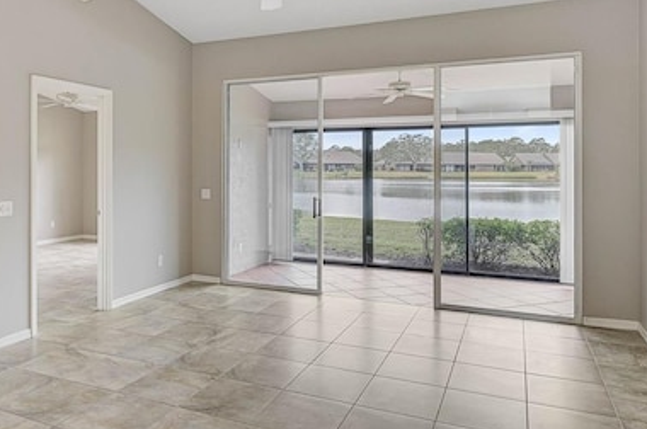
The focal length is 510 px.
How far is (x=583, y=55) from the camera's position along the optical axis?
4.88 m

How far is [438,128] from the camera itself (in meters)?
5.38

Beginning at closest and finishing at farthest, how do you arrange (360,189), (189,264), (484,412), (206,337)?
(484,412) < (206,337) < (189,264) < (360,189)

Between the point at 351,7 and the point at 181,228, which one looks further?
the point at 181,228

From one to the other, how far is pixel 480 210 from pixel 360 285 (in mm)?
1860

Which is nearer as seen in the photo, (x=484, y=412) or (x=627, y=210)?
(x=484, y=412)

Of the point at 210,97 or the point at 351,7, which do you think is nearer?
the point at 351,7

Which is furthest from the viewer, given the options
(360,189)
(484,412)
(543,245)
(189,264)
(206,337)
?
(360,189)

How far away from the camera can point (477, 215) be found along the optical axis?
5865 millimetres

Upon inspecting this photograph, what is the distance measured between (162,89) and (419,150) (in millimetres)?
4035

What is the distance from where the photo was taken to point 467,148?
561cm

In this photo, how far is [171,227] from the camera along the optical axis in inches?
245

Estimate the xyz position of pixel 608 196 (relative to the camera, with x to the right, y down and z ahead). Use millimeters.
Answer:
(2638, -187, 4932)

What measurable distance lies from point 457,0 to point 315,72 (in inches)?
67.3

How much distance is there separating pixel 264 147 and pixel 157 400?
3.87 meters

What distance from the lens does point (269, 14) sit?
17.9 ft

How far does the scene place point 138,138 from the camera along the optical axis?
18.2 ft

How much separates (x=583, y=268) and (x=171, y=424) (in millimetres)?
3984

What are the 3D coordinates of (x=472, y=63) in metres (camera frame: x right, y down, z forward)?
(1.52, -1.55, 5.20)

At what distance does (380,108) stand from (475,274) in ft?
9.08

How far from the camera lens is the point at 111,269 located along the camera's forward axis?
5294 millimetres

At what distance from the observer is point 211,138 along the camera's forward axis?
251 inches

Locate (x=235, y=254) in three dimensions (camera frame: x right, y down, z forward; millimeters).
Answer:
(-1143, 500, 6566)
